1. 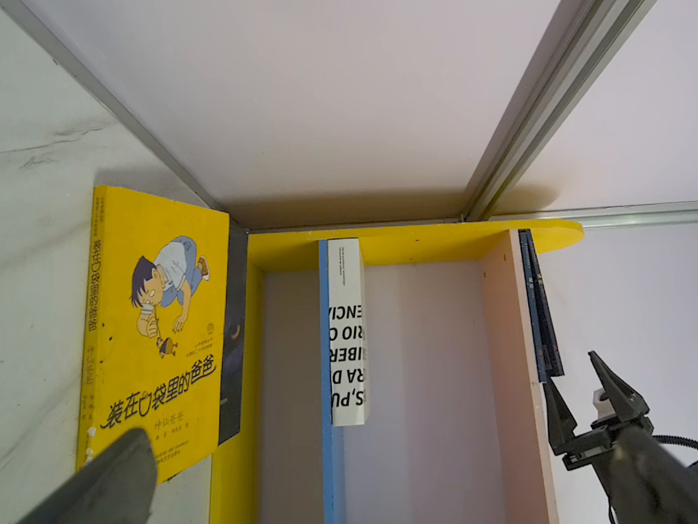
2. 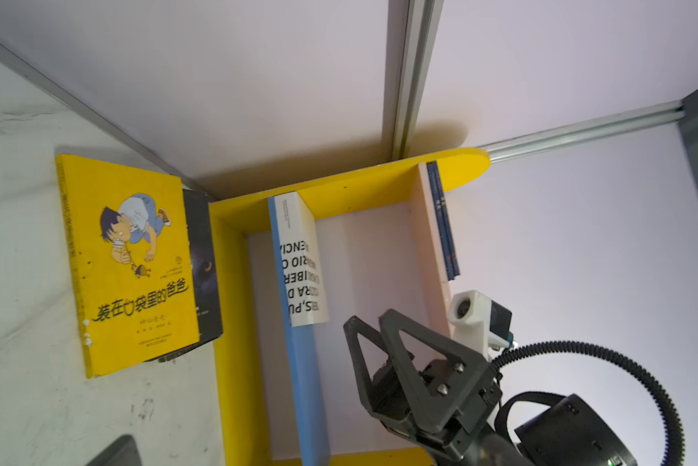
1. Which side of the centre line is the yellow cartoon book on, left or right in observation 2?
left
